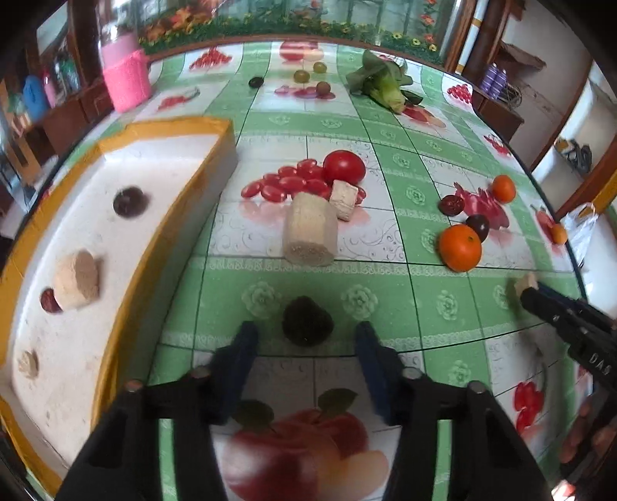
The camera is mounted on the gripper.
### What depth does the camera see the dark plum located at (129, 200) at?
13.9 centimetres

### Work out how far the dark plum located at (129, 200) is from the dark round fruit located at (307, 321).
15.6 centimetres

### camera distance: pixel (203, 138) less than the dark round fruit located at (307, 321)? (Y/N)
N

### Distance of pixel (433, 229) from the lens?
17.1 centimetres

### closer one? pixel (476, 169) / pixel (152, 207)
pixel (152, 207)

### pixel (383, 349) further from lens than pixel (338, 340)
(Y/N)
N

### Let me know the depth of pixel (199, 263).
14.1 centimetres

